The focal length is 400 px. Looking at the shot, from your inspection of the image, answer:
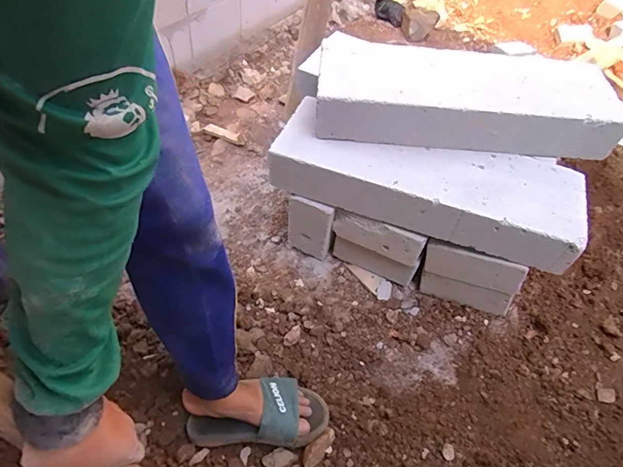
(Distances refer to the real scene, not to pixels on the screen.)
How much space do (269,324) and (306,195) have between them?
313mm

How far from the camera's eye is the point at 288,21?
191.8 centimetres

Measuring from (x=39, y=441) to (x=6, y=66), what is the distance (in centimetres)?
30.5

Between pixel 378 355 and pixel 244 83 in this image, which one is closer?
pixel 378 355

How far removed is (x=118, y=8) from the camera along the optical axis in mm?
212

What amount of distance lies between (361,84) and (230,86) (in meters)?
1.013

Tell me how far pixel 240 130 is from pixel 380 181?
31.59 inches

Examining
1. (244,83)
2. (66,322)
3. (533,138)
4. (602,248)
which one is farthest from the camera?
(244,83)

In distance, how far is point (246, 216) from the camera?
3.691 ft

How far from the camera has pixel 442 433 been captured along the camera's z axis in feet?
2.635

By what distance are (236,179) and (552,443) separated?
1.036 meters

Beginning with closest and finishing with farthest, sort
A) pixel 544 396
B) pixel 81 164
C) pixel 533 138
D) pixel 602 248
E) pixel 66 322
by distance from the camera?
pixel 81 164 → pixel 66 322 → pixel 533 138 → pixel 544 396 → pixel 602 248

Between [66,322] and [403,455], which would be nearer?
[66,322]

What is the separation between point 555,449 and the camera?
0.800m

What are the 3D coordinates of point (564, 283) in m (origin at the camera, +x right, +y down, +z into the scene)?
(0.680, 0.135, 1.028)

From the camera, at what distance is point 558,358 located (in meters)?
0.901

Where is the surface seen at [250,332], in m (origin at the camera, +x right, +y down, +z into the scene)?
(-0.131, 0.219, 0.908)

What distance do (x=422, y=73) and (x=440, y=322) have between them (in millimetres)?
543

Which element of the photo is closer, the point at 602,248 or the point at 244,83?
the point at 602,248

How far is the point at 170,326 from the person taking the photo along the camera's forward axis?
65.1cm

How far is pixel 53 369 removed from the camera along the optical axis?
13.17 inches

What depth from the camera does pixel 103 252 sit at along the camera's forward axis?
0.983 feet

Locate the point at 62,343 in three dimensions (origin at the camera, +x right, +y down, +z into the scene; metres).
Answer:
(-0.188, 0.084, 0.328)
